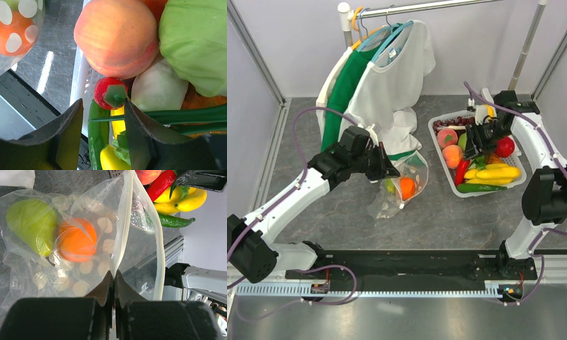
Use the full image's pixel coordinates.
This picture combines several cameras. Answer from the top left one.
[request] Report the distance the cabbage at (204, 32) lies ahead of the fingertips along the gripper's heading. Measure in centimetres.
[reply] 0.7 cm.
[request] Is the red chili at (107, 93) left or right of the gripper, and by how much (centimetres)?
[reply] 0.4 cm to the right.
[request] Fingers closer to the peach at (115, 34) or the green chili at (97, 137)?
[reply] The peach.
[request] Camera view: the cabbage at (204, 32) left or right of the gripper?
[reply] Right.
